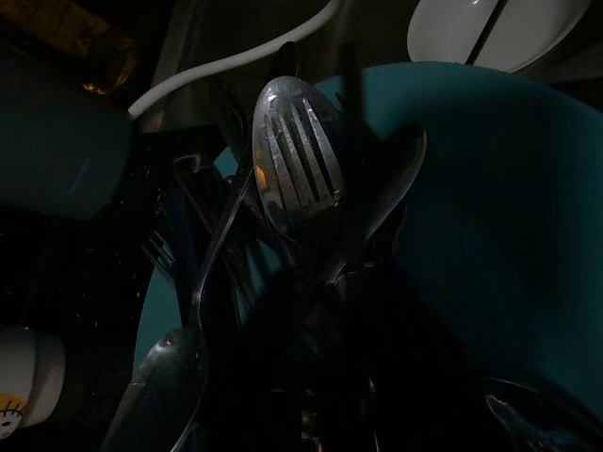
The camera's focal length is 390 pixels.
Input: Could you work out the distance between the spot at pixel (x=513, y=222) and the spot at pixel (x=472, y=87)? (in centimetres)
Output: 4.3
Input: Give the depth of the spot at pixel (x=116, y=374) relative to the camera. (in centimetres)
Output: 26.2
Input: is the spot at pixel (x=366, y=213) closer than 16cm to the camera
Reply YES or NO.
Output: YES.
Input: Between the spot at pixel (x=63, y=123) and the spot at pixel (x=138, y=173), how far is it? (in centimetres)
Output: 6.1
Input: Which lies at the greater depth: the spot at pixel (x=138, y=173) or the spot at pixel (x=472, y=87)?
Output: spot at pixel (x=138, y=173)
